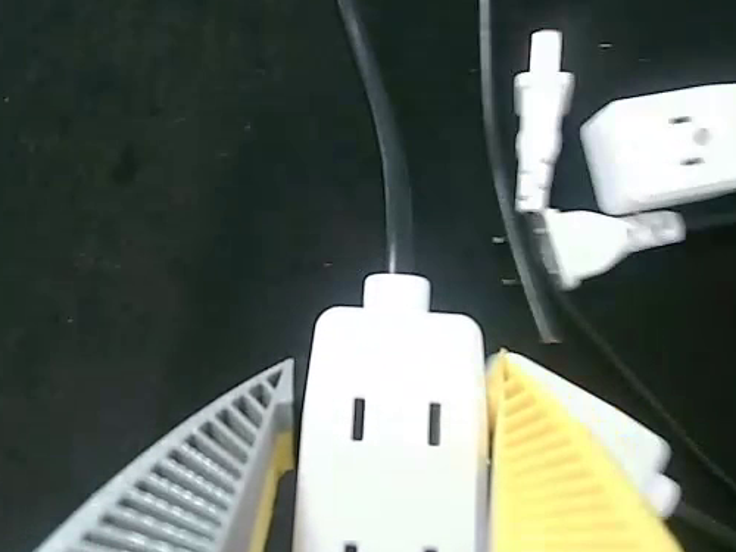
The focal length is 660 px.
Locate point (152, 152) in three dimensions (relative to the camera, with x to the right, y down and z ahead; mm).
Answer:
(-65, -37, 199)

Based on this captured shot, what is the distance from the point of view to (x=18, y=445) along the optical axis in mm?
187

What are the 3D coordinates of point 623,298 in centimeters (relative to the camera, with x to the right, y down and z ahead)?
(7.4, 0.6, 19.4)

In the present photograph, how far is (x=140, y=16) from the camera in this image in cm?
20.6

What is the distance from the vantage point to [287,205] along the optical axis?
197 mm

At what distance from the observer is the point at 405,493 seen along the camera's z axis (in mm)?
111

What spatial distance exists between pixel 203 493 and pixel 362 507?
29mm

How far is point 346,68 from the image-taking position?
0.669ft

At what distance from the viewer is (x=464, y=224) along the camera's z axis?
19.7cm

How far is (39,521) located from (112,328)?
56mm

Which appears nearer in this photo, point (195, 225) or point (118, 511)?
point (118, 511)

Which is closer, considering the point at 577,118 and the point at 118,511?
the point at 118,511

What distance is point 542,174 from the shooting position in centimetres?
18.4

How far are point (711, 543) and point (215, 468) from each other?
0.152 metres

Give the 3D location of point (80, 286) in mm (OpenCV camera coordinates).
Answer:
(-84, 3, 193)

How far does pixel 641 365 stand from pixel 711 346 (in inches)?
0.83

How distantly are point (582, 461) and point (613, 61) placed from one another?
0.146 meters

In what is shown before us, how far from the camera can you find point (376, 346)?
0.121 m

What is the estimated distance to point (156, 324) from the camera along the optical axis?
0.192 metres

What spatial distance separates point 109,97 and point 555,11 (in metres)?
0.139
